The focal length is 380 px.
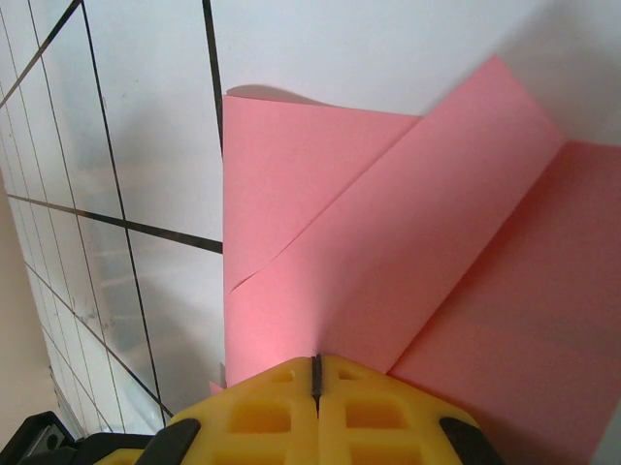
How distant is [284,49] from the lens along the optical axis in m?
0.081

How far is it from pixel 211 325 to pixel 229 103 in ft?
0.260

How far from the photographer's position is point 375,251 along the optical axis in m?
0.075

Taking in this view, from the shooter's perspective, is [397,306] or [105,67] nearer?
[397,306]

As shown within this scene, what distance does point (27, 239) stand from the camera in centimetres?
48.5

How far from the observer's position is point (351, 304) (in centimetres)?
8.2

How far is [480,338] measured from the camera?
0.063 m

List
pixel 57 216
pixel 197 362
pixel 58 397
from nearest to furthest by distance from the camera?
pixel 197 362 → pixel 57 216 → pixel 58 397

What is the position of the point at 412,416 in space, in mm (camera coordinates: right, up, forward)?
(17, -30, 64)

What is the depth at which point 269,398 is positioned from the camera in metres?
0.071

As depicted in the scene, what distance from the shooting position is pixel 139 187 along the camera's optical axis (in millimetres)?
161

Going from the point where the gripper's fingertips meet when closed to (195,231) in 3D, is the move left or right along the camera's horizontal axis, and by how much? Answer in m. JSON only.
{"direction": "left", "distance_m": 0.041}

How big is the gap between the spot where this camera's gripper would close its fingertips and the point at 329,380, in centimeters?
1.7

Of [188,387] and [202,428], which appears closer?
[202,428]

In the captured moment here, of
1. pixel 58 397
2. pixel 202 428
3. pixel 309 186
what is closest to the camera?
pixel 202 428

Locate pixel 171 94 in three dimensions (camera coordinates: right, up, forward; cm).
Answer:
(-4.5, 4.6, 12.2)

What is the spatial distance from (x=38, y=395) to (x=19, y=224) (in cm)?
32.1

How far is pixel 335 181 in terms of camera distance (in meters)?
0.078

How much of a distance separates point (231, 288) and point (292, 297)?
0.095ft

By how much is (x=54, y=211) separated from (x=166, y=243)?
223 millimetres

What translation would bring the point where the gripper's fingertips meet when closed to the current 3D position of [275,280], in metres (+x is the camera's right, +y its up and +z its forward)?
(-0.011, 0.023, 0.007)

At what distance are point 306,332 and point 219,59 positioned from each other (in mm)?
74

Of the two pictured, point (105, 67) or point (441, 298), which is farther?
point (105, 67)

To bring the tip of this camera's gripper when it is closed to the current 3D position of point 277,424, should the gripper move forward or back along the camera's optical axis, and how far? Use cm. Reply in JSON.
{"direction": "back", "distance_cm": 2.1}

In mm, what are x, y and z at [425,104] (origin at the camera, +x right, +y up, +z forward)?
(18, 21, 61)

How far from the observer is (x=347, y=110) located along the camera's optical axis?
7.2 centimetres

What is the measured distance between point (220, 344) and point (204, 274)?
2.6 cm
